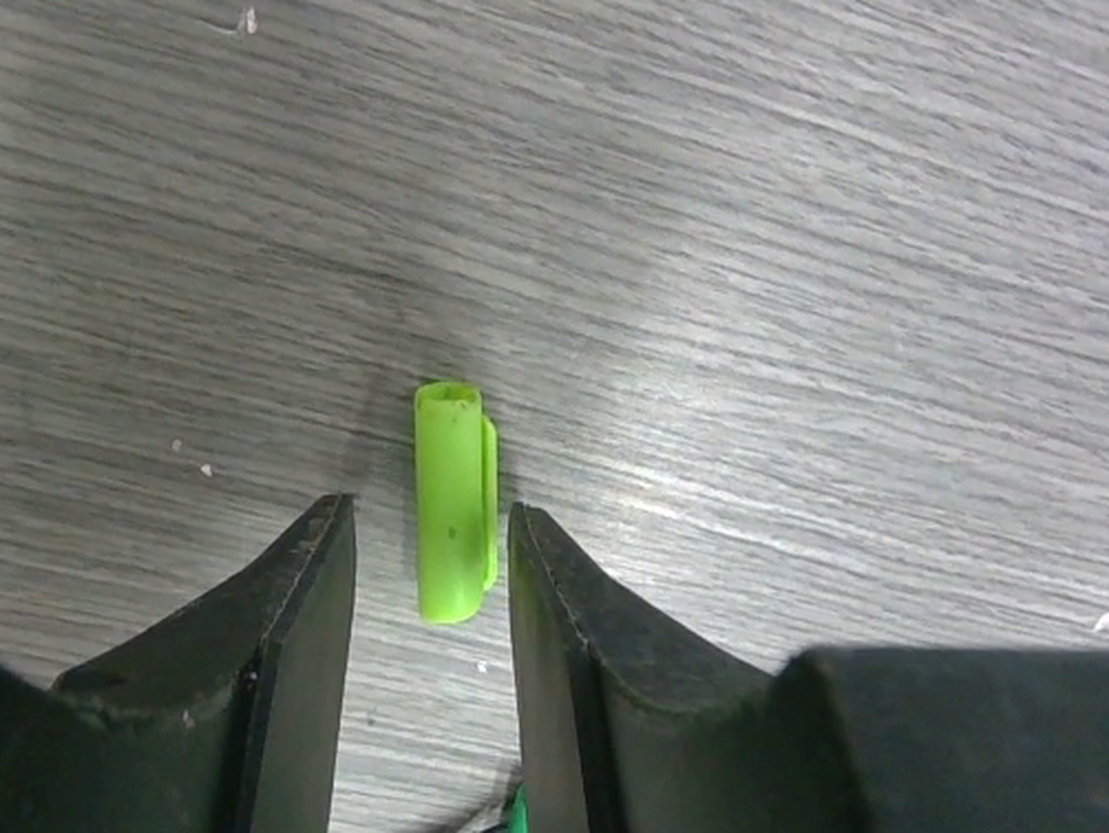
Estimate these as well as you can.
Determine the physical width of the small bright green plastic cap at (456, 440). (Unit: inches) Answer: Approximately 0.5 inches.
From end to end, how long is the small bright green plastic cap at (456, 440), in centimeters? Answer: My estimate is 4.1 centimeters.
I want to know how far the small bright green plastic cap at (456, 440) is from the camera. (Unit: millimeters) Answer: Depth: 139 millimeters.
